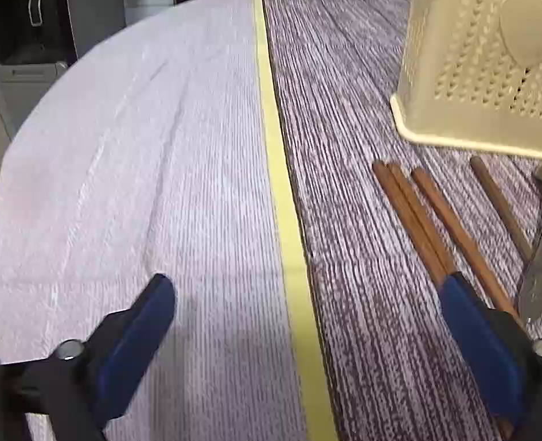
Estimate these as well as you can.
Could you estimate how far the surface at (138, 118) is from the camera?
233 mm

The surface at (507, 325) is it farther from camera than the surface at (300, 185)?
nope

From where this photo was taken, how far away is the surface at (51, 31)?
624 mm

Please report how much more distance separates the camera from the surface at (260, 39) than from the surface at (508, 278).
175 mm

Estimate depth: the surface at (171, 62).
290 mm

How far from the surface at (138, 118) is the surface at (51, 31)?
680 mm

